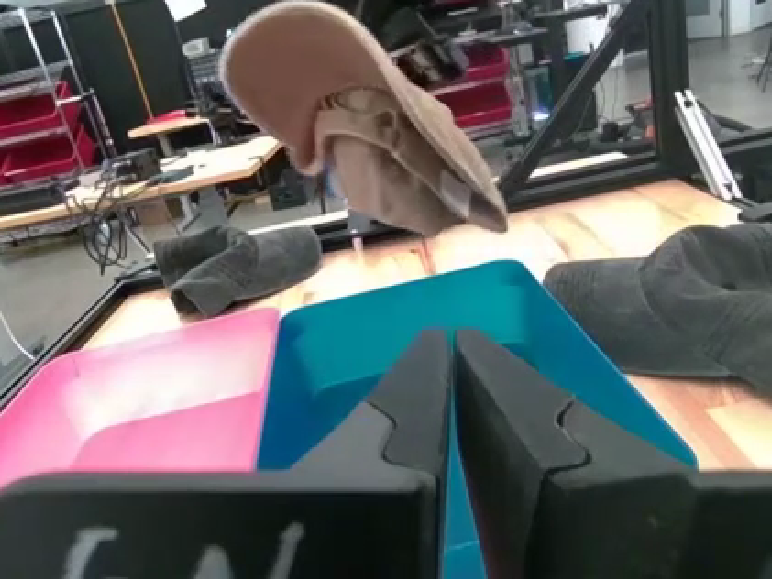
How big is the gap between the gripper tips and the dark hat at <712, 310>?
a) 18.9 cm
b) 60.2 cm
c) 10.6 cm
d) 33.7 cm
-> d
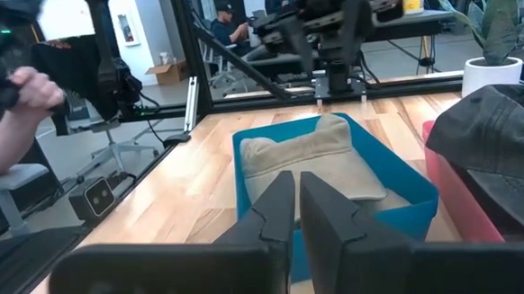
How big is the gap between the gripper tips and the hat at <494, 135>?
a) 26.5 cm
b) 12.1 cm
-> a
